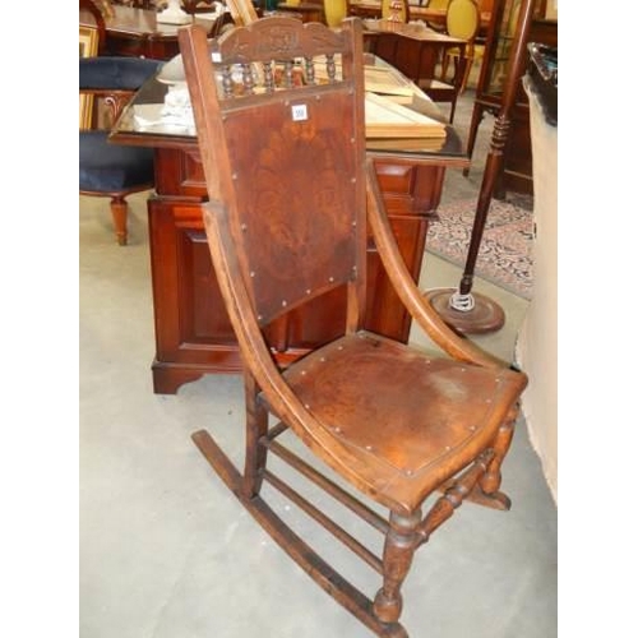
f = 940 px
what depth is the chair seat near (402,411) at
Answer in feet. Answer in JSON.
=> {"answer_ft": 6.7}
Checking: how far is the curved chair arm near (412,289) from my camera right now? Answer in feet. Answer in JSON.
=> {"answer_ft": 7.1}
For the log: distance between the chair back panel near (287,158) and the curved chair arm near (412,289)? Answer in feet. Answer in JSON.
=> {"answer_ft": 1.4}
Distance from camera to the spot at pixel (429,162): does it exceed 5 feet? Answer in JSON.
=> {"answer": true}
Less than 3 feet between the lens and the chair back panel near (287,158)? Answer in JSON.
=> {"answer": false}
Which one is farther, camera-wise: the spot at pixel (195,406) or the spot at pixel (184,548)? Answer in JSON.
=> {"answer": "spot at pixel (195,406)"}
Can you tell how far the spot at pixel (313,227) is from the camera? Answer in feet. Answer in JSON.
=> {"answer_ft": 6.9}
